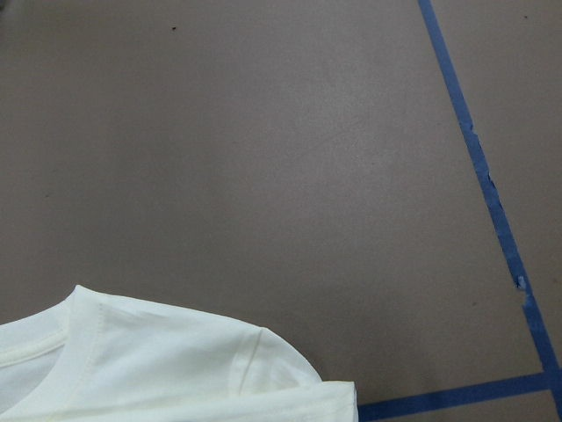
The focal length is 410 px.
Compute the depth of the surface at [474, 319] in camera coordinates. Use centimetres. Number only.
26.1

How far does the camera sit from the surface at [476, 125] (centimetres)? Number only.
30.3

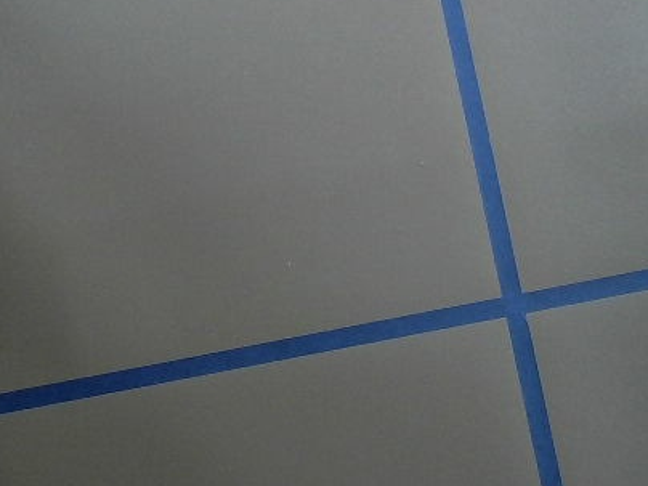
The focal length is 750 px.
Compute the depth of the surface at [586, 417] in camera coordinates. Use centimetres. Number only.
34.7

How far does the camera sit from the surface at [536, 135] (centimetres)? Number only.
37.1

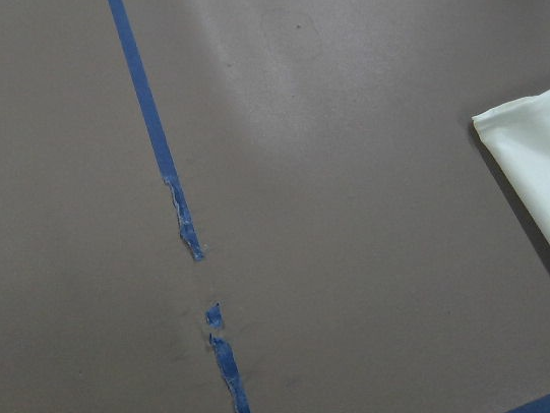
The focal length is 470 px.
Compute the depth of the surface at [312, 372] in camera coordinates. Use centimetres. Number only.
27.5

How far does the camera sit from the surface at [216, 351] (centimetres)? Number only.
27.6

